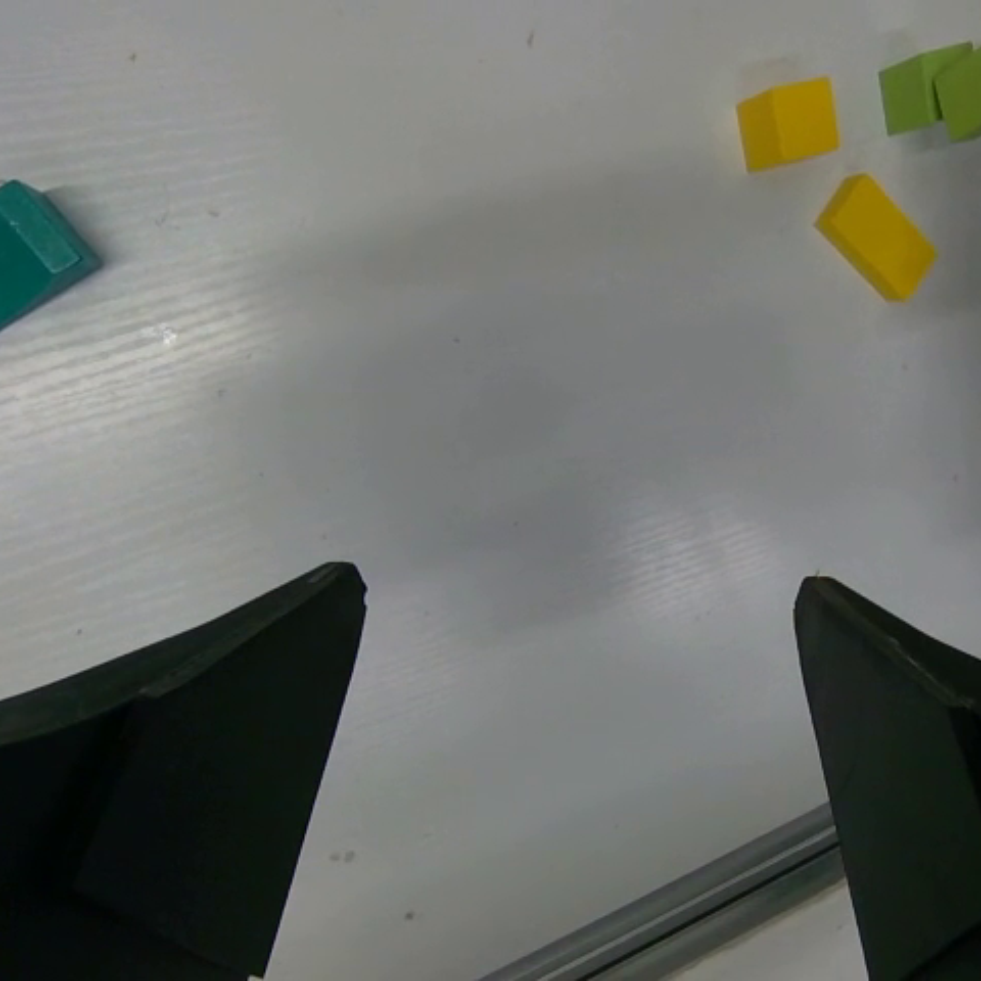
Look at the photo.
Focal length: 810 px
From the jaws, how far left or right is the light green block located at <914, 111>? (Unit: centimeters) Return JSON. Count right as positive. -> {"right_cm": 12.4}
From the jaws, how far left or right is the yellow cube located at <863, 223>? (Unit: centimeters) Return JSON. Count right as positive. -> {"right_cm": 10.7}
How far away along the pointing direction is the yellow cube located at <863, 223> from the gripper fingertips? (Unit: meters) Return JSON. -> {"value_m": 0.207}
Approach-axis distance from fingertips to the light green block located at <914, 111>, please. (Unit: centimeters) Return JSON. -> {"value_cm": 23.4}
